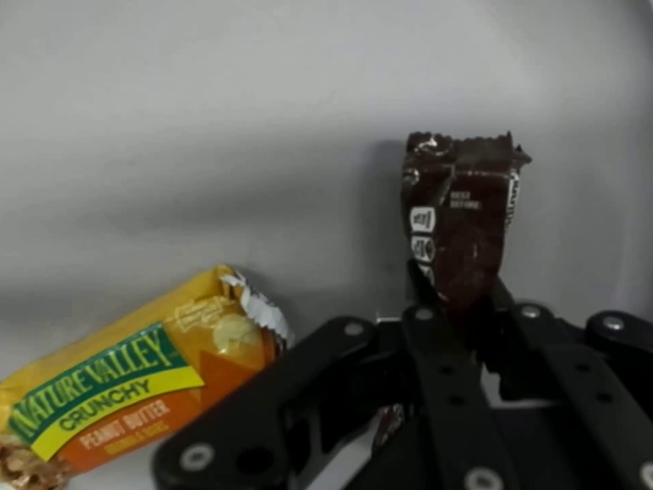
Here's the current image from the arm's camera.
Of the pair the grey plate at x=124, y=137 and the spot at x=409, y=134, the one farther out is the grey plate at x=124, y=137.
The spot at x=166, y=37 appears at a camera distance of 5.8 inches.
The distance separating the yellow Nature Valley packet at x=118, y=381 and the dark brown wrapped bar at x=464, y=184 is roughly 4.7 inches.
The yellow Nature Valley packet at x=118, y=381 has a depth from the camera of 6.3 inches.
